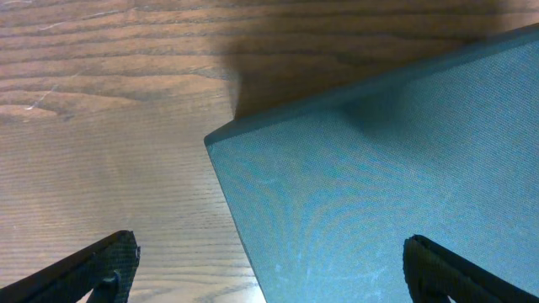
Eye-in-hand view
Q: Where is the box @ 380,168 left-right relative to the gripper fingers, and how far? A rough figure will do.
A: 6 centimeters right
Q: How far does the TCP still need to travel forward to reach the level of the box @ 380,168? A rough figure will do.
A: about 5 centimeters
